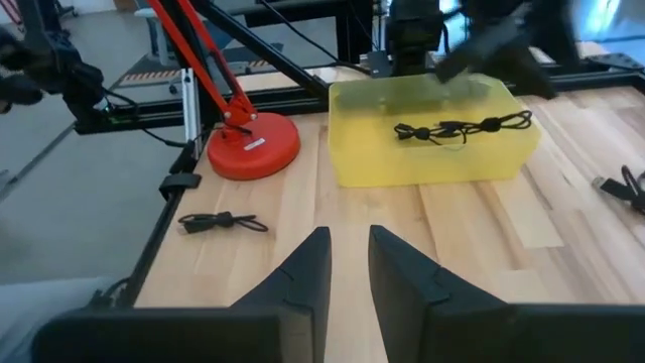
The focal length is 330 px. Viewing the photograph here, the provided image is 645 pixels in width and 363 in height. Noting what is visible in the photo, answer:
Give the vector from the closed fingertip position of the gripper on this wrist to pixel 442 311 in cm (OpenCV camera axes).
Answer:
(1.2, 0.4, -5.0)

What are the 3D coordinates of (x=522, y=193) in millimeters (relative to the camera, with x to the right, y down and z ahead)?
(252, 12, 404)

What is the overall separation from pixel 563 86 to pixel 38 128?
315.7 cm

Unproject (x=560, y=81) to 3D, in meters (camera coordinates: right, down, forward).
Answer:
(0.404, -0.171, 0.543)

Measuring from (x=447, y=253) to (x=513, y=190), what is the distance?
5.33 inches

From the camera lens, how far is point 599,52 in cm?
60.6

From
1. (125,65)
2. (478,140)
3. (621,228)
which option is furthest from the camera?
(125,65)

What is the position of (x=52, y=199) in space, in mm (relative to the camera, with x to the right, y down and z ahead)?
(-1494, 87, 1818)

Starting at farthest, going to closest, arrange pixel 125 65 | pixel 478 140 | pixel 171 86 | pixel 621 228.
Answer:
1. pixel 125 65
2. pixel 171 86
3. pixel 478 140
4. pixel 621 228

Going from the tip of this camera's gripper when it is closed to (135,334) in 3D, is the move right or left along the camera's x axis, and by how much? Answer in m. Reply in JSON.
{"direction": "left", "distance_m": 0.030}

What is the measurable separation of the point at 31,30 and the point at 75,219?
1479 millimetres

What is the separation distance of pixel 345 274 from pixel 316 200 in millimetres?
118

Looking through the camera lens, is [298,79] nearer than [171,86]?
Yes

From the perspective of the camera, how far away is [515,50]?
0.279 metres

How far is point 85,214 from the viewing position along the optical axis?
5.570ft

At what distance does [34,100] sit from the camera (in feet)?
1.789

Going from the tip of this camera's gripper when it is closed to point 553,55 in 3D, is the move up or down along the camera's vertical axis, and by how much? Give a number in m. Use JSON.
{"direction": "up", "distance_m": 0.143}

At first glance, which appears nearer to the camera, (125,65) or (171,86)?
(171,86)

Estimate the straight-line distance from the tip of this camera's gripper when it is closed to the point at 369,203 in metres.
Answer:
0.318

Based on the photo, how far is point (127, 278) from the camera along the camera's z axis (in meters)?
0.378

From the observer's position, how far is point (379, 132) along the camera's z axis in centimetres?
52.5

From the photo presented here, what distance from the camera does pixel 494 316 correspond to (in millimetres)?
45

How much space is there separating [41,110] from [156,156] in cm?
149.8

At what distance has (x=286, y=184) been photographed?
0.466 metres

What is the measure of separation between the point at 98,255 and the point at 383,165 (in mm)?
1570

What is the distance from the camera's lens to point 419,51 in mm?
530

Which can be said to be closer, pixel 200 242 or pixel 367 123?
pixel 200 242
